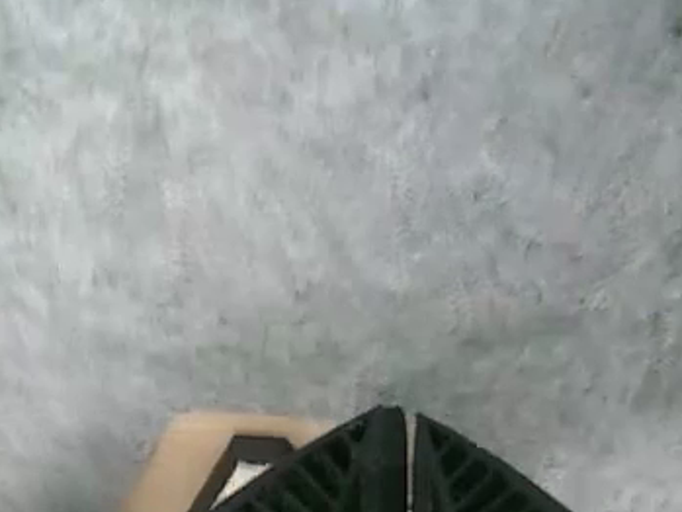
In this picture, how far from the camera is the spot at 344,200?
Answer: 184 millimetres.
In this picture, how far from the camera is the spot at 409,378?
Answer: 208 millimetres.
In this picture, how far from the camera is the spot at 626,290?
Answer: 182 millimetres.
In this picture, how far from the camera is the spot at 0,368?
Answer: 233 millimetres.
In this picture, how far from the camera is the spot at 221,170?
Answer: 186 millimetres.
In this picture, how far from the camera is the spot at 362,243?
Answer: 189 millimetres.
